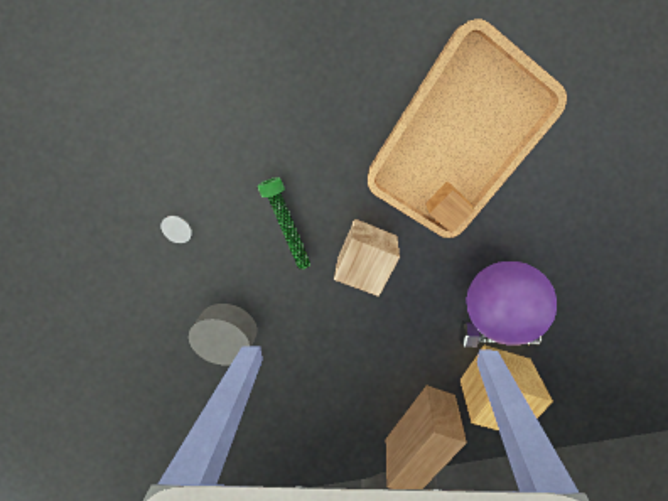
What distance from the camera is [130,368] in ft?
1.093

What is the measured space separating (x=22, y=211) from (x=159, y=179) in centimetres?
10.6

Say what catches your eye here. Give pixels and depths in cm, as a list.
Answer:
- tray (466, 125): 20.5 cm
- ball (511, 302): 20.0 cm
- coin (176, 230): 26.0 cm
- cube (449, 206): 20.7 cm
- bolt (284, 220): 23.6 cm
- block (366, 258): 21.9 cm

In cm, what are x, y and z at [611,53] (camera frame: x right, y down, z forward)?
(15.1, -10.6, 18.2)

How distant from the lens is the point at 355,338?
29.0 centimetres

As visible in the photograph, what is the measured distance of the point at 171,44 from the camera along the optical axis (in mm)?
210

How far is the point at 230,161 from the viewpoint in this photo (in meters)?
0.235

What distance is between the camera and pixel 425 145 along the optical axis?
0.212 m

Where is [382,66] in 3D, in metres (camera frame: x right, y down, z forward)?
(0.028, -0.102, 0.200)

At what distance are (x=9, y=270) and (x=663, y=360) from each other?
1.759ft

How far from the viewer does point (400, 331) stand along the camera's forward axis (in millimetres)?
282

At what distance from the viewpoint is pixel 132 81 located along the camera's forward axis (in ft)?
0.726

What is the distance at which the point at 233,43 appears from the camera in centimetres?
20.5
